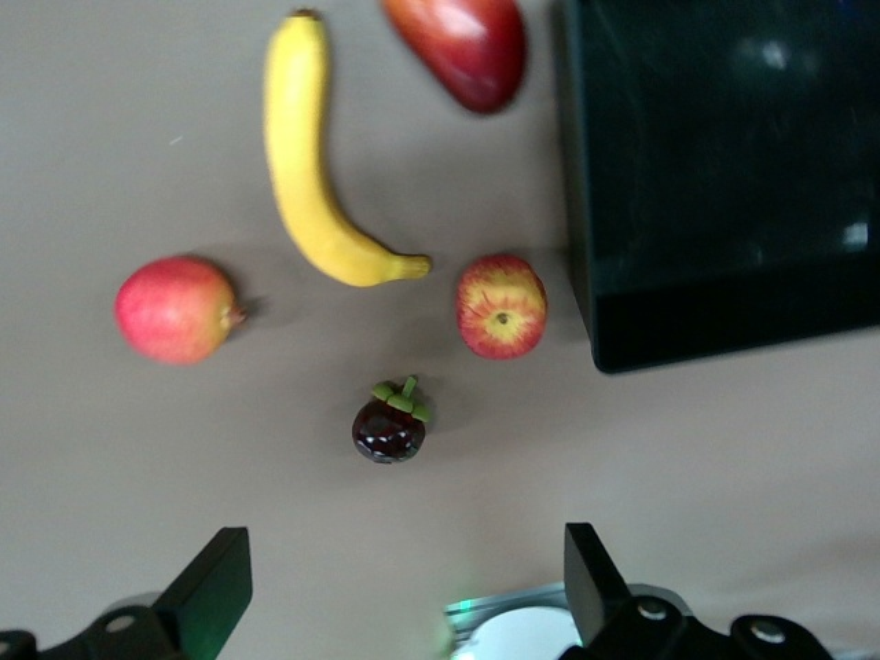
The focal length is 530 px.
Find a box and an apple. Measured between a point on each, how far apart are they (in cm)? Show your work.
Box: pixel (715, 310), depth ≈ 38.9 cm
Apple: pixel (502, 307), depth ≈ 36.9 cm
Difference across the image ≈ 15.9 cm
Depth difference = 38.9 − 36.9 = 2.0 cm
Total distance = √(difference across the image² + depth difference²) = √(15.9² + 2.0²) = 16.0 cm
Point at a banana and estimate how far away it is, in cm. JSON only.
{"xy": [310, 180], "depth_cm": 35.5}
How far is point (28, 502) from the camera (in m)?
0.525
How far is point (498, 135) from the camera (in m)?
0.375
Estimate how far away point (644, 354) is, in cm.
36.1
